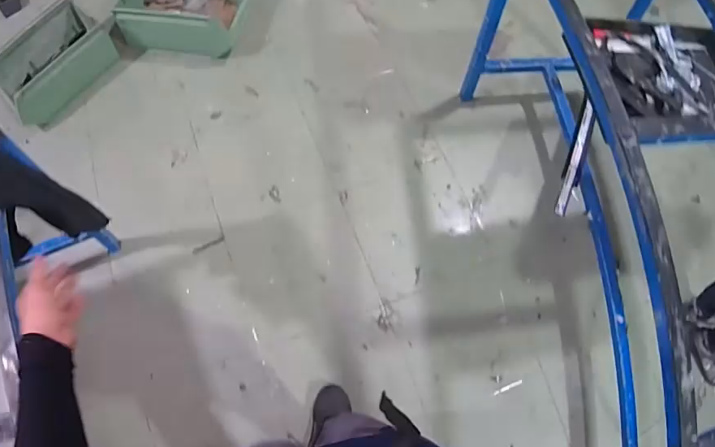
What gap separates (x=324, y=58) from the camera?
182.0cm

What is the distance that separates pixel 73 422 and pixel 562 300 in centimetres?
149.4

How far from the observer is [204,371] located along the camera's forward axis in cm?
143.3

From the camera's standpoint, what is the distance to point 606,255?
142.9cm

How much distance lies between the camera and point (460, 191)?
1.68 meters

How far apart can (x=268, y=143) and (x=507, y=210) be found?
86.8cm

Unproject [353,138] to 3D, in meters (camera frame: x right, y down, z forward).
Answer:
(-0.011, -0.296, 1.734)

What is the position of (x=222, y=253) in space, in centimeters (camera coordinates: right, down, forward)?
(-43.2, 10.2, 157.2)

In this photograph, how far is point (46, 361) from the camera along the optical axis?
1.508ft

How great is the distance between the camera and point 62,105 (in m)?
1.71

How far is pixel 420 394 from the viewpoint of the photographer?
1.44m

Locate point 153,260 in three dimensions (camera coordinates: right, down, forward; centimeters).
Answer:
(-66.1, 12.9, 153.7)

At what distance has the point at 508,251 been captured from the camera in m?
1.63

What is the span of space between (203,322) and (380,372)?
564mm

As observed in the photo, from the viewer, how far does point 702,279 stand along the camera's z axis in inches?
61.01
